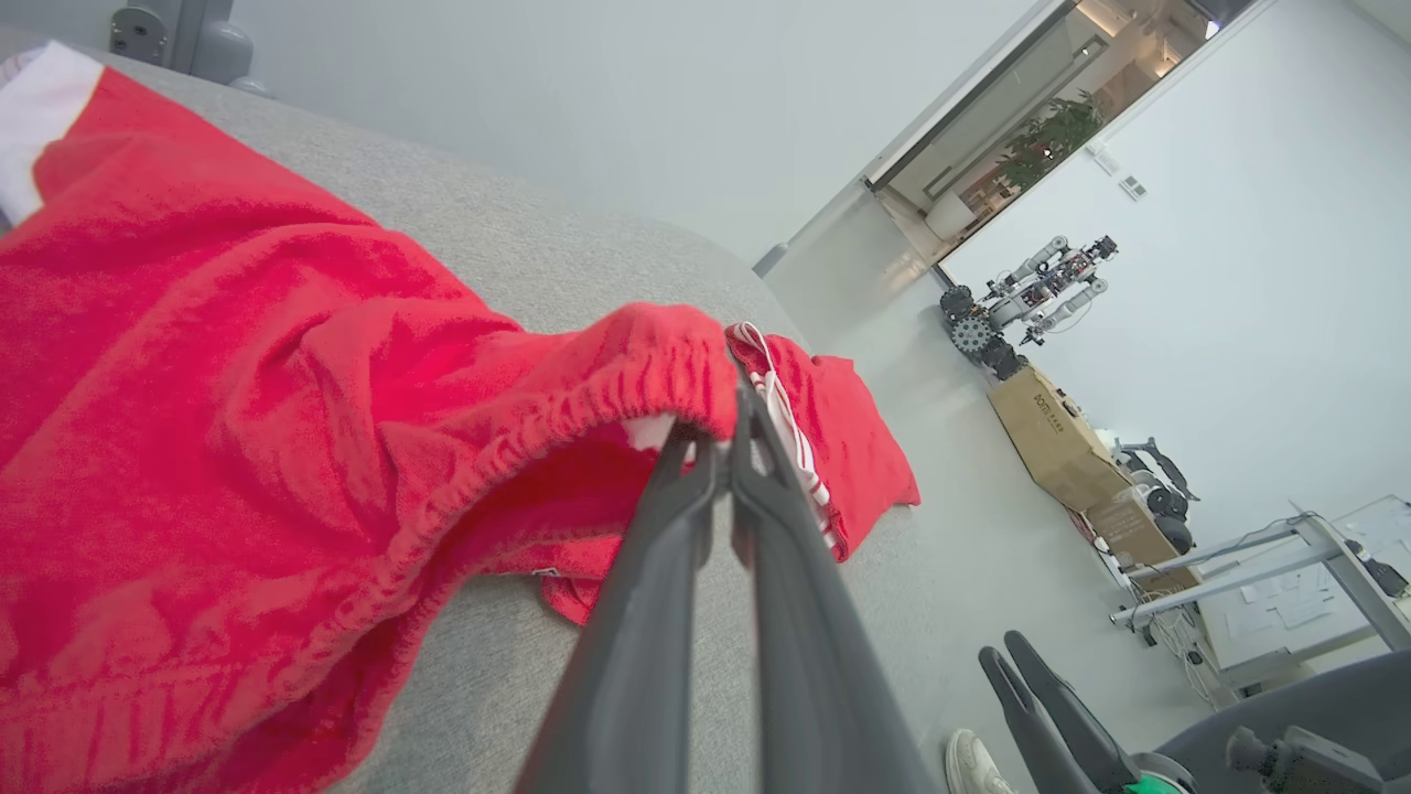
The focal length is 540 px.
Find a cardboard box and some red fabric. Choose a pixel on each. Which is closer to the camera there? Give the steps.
Cardboard box: at (1075, 472), depth ≈ 223.1 cm
Red fabric: at (301, 439), depth ≈ 14.7 cm
Depths: 14.7 < 223.1
Closer to the camera: red fabric
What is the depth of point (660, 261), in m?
0.436
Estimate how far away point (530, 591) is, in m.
0.205
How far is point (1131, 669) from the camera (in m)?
1.879
